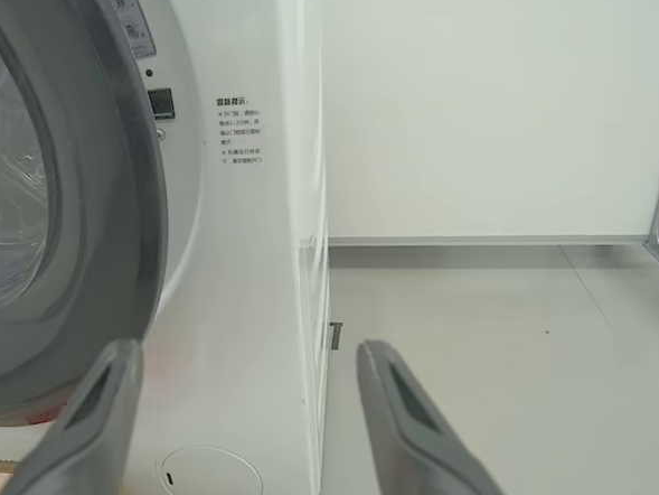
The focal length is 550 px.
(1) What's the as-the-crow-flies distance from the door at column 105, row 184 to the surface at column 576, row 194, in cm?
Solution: Approx. 86.5 centimeters
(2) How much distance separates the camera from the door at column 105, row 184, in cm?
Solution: Approx. 31.6 centimeters
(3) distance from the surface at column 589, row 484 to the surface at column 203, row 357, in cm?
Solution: Approx. 46.7 centimeters
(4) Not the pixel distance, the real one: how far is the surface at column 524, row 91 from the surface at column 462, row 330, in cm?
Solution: Approx. 37.2 centimeters
